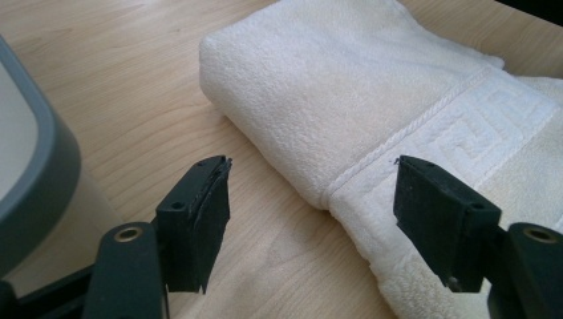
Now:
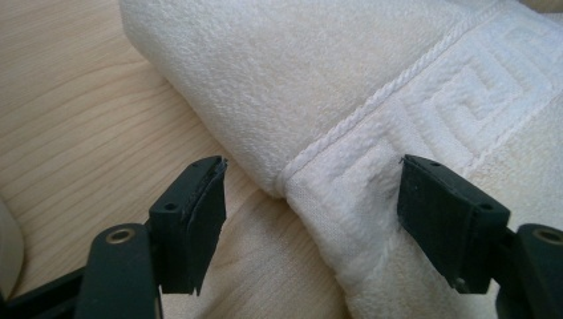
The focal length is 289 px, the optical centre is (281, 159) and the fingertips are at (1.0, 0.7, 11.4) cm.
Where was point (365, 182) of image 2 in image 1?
[389, 197]
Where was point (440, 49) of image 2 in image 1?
[439, 107]
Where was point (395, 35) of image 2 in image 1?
[406, 96]
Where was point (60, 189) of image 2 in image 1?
[151, 203]
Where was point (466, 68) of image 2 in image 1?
[459, 121]
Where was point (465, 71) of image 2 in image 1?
[458, 122]
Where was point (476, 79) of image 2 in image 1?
[466, 128]
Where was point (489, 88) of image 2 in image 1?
[477, 136]
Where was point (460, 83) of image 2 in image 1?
[455, 131]
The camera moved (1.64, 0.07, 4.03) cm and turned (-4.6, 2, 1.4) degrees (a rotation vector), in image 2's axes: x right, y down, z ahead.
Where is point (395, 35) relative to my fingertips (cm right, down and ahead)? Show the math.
Match in image 1: (406, 96)
Lens distortion: small
With the camera's turn undone = (406, 96) rotated by (4.6, -2, -1.4) degrees = (395, 69)
Parallax in y = 69 - 35 = 34 px
Pixels from centre = 69 - 159 = -90 px
Depth = (focal length * move down - pixels from centre * move ahead) / parallax = (289 * 0.07 - (-90) * 4.03) / 34 = (20.23 - (-362.7)) / 34 = 382.93 / 34 = 11.3 cm
Right of the camera = (x - centre x) * depth / focal length = (395 - 281) * 11.3 / 289 = 4.5 cm
Down from the camera = (y - centre y) * depth / focal length = (35 - 159) * 11.3 / 289 = -4.8 cm
Offset = (right, down, depth) - fingertips = (4.5, -4.8, 11.3) - (1.0, 0.7, 11.4) = (3.5, -5.5, -0.1) cm
Would closing now pinch that exact spot? no
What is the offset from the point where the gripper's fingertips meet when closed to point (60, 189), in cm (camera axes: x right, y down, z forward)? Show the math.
Match in image 1: (151, 203)
Lens distortion: small
With the camera's turn undone = (151, 203) rotated by (4.6, -2, -1.4) degrees = (141, 183)
Parallax in x = 141 - 60 = 81 px
Pixels from centre = 141 - 281 = -140 px
Depth = (focal length * move right - pixels from centre * move ahead) / parallax = (289 * 1.64 - (-140) * 4.03) / 81 = (473.96 - (-564.2)) / 81 = 1038.16 / 81 = 12.8 cm
Right of the camera = (x - centre x) * depth / focal length = (60 - 281) * 12.8 / 289 = -9.8 cm
Down from the camera = (y - centre y) * depth / focal length = (189 - 159) * 12.8 / 289 = 1.3 cm
Offset = (right, down, depth) - fingertips = (-9.8, 1.3, 12.8) - (1.0, 0.7, 11.4) = (-10.8, 0.6, 1.4) cm
Would closing now pinch that exact spot? no
